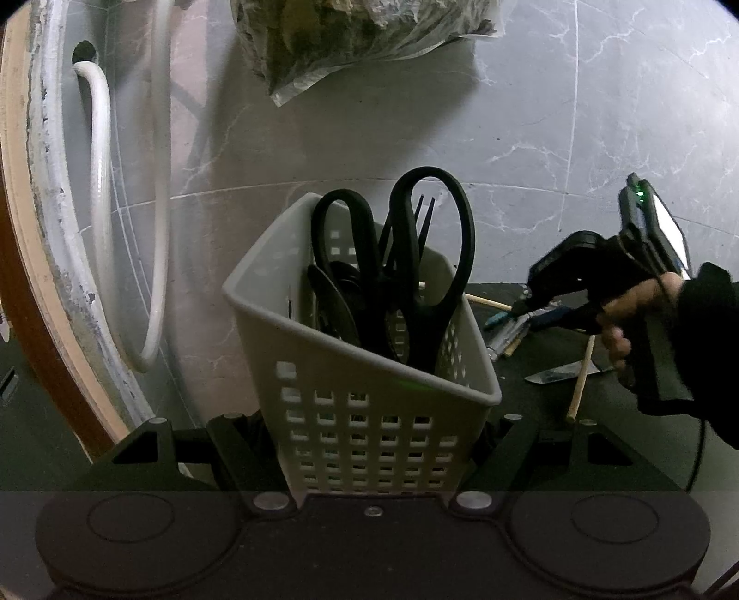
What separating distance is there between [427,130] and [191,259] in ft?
1.134

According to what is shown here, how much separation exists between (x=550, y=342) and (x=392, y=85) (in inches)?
13.51

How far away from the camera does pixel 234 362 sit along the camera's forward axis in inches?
20.33

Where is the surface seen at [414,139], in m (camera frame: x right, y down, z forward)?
(0.047, -0.213, 0.365)

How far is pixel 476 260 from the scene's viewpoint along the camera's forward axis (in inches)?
18.10

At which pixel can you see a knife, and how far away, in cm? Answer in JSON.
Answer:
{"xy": [563, 372], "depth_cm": 31.5}

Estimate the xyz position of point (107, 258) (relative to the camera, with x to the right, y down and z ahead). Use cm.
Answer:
(-20.9, -4.9, 20.8)

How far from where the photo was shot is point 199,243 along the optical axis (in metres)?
0.407

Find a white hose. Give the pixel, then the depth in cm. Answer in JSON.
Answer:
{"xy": [102, 184], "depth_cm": 19.6}

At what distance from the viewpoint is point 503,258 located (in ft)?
1.514

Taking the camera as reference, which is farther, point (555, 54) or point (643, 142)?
point (643, 142)

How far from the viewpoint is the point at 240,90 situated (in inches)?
12.19

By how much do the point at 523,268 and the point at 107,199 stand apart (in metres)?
0.509

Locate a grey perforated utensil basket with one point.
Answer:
(351, 369)

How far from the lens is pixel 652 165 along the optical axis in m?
0.384

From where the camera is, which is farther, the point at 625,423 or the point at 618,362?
the point at 625,423

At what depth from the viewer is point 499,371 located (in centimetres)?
31.9

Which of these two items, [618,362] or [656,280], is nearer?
[656,280]

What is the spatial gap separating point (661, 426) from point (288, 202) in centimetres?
48.3

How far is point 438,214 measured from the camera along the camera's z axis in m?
0.419
